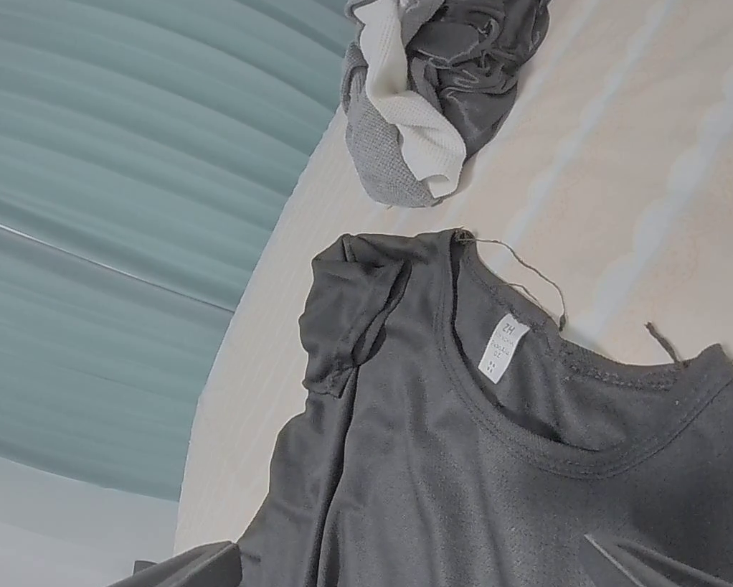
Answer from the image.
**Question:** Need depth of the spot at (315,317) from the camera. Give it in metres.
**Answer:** 0.315

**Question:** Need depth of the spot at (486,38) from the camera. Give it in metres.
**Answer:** 0.241

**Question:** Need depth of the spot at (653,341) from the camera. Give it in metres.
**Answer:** 0.110

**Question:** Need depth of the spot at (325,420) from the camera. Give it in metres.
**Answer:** 0.300

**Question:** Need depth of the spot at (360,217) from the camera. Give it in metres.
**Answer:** 0.455

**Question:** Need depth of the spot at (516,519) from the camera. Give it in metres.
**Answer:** 0.122

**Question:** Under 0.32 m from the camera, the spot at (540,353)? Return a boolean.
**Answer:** True

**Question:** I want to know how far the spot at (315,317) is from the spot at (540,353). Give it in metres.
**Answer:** 0.203

